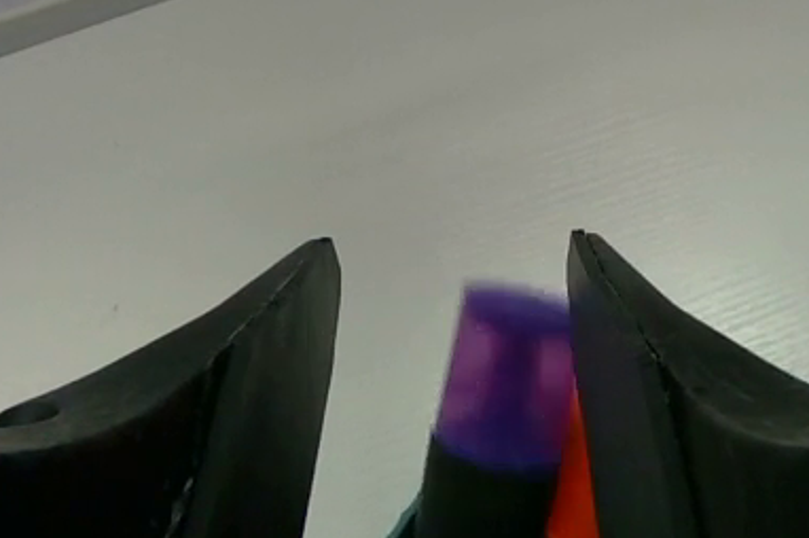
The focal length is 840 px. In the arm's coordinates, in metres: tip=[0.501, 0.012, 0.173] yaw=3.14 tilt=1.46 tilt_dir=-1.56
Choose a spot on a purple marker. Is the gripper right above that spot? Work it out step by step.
Purple marker: at (498, 439)
Spot straight below the gripper: (474, 308)
Offset right in the image ≈ 0.004 m
Offset up in the image ≈ -0.025 m
Image right, in the arm's axes = (cos(yaw), sin(yaw)) = (cos(3.14), sin(3.14)) = (-1.000, 0.002)
Image up, in the arm's axes = (-sin(yaw), cos(yaw)) = (-0.002, -1.000)
Move = offset right × image right + offset up × image up = 0.004 × (-1.000, 0.002) + (-0.025) × (-0.002, -1.000) = (-0.004, 0.025) m
Goal = tip + move = (0.501, 0.012) + (-0.004, 0.025) = (0.497, 0.037) m
Distance to move = √((-0.004)² + 0.025²) = 0.025 m
Lined up (within 0.02 m)? 0.025 ≥ 0.02, so no
